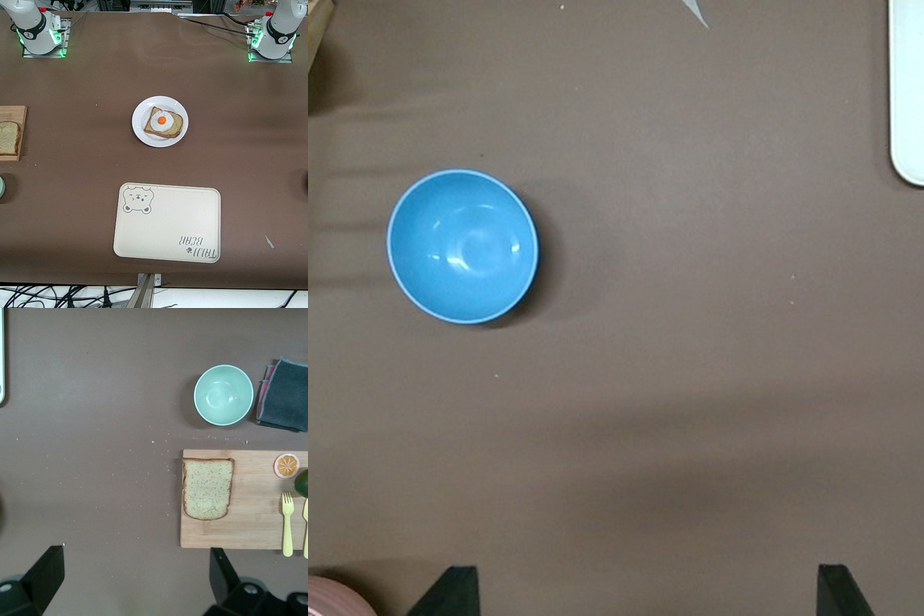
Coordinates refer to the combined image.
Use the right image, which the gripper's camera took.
**Question:** Width across the blue bowl located at (464, 246), please. Measure in millimetres. Roughly is fine.
**Answer:** It measures about 134 mm.

**Question:** Estimate how far from the lens the blue bowl located at (464, 246) is. Measure in millimetres. Roughly is fine.
**Answer:** Depth: 547 mm.

